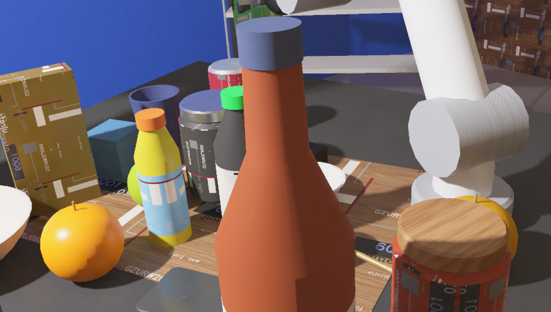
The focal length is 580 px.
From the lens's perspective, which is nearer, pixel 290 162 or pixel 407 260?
pixel 290 162

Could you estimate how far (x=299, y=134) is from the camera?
0.906 ft

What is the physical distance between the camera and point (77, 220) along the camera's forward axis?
0.56 m

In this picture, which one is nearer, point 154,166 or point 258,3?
point 154,166

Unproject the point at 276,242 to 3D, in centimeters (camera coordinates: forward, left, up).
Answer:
(27.9, 0.0, -4.2)

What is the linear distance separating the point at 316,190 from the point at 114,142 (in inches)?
20.69

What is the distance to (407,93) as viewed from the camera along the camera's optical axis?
1012mm

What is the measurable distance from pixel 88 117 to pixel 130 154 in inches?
10.48

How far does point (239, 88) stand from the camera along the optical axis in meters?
0.56

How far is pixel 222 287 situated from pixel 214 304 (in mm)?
236

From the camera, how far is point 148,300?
546mm

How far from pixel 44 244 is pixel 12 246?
7.2cm

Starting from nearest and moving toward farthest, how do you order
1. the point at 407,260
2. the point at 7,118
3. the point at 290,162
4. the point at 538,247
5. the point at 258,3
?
the point at 290,162 < the point at 407,260 < the point at 538,247 < the point at 7,118 < the point at 258,3

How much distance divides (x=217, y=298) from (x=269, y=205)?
11.41 inches

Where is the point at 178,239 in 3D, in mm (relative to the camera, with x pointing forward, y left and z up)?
(637, 107, -92)

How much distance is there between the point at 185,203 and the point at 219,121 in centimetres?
10.2

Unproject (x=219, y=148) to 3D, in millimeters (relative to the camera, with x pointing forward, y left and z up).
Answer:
(559, 54, 7)

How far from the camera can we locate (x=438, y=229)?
37.5 centimetres

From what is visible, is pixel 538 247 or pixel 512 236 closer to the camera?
pixel 512 236

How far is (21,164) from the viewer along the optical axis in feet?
2.24

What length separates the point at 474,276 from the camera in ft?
1.17

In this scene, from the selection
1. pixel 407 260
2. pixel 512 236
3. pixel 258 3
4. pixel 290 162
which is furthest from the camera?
pixel 258 3

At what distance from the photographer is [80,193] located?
734 mm
